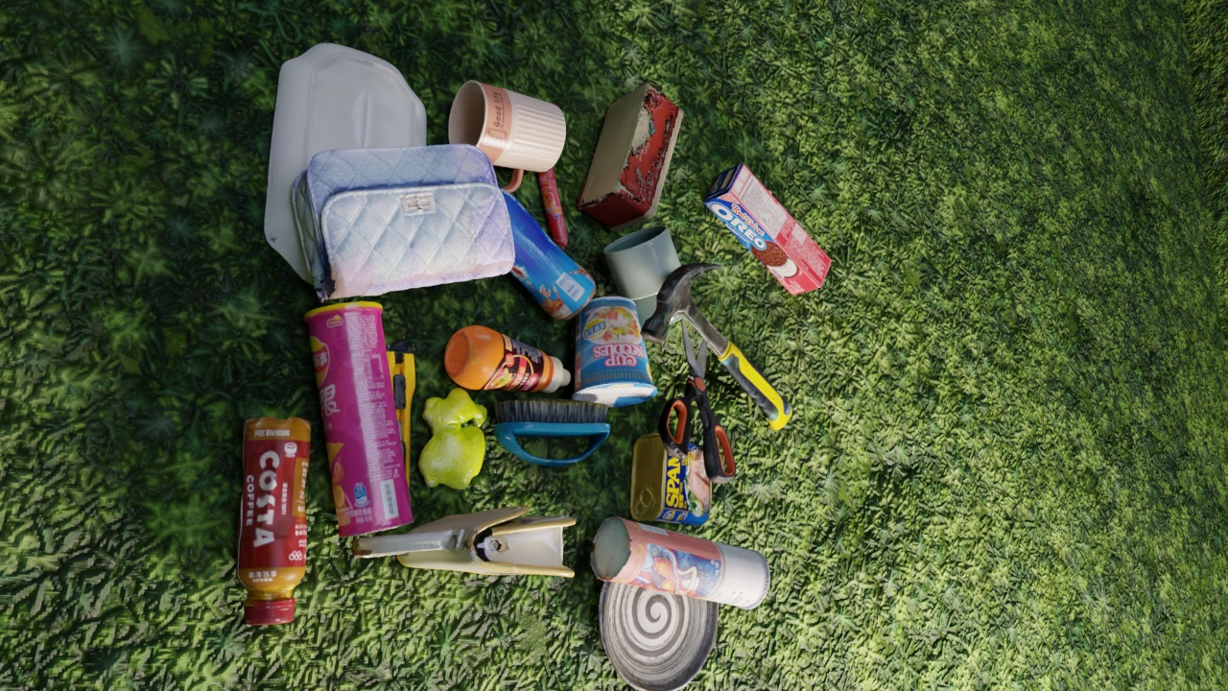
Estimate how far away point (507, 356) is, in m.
0.912
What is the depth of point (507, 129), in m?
0.939
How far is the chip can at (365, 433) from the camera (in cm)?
82.4
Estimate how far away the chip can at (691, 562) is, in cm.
99.6
